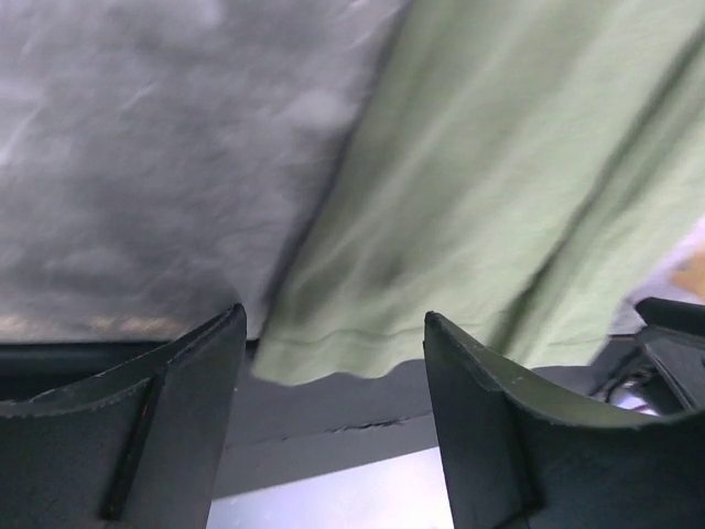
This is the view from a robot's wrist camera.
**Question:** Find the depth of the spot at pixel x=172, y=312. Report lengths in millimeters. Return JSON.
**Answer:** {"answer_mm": 140}

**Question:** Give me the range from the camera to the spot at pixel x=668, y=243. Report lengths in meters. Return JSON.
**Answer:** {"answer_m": 0.230}

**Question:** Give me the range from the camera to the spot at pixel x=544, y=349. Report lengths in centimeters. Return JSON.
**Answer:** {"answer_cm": 23.7}

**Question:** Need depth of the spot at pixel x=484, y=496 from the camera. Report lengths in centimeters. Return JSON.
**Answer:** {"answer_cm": 8.4}

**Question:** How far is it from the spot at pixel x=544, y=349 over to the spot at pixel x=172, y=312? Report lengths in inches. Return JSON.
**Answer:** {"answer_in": 7.7}

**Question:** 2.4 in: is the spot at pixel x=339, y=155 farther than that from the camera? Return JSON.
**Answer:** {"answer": true}

